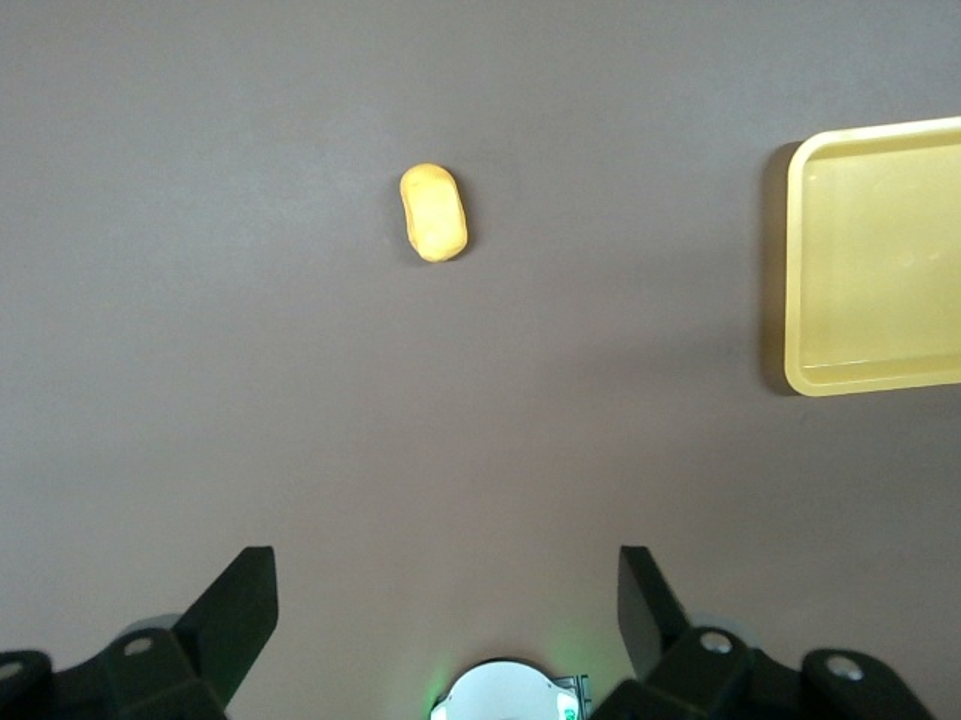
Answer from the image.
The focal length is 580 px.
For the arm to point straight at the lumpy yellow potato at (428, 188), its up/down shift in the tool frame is 19cm up.
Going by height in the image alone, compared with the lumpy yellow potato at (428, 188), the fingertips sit lower.
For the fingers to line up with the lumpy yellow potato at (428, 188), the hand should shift 4cm left.
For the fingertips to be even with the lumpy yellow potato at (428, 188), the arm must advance 37cm.
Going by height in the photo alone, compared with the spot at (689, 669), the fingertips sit higher.
